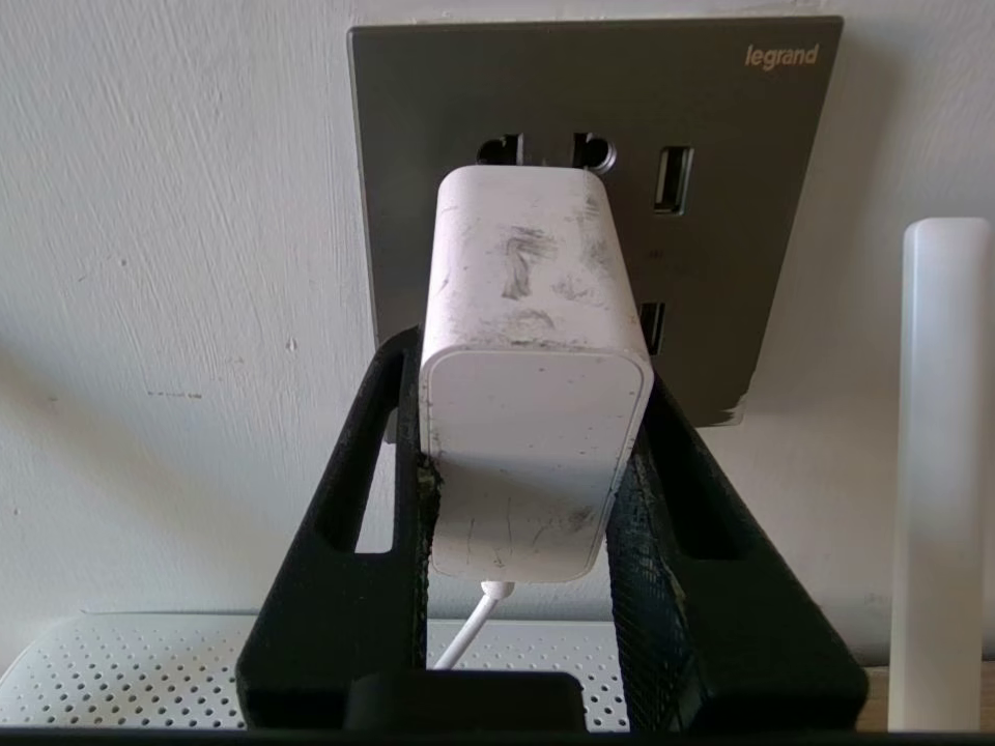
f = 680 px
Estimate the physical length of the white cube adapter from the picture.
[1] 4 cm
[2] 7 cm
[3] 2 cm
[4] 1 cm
2
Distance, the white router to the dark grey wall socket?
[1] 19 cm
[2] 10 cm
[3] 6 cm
1
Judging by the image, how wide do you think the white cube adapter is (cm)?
3 cm
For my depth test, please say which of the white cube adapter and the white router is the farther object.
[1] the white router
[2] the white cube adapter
1
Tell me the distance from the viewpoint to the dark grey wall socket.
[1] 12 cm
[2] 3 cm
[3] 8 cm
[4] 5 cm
1
